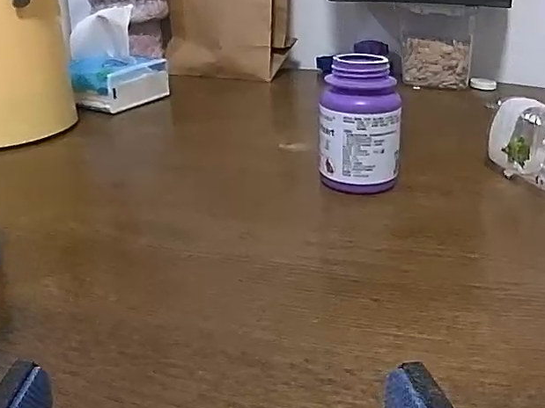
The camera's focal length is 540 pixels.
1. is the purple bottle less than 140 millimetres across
yep
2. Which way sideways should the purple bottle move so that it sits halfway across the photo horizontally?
left
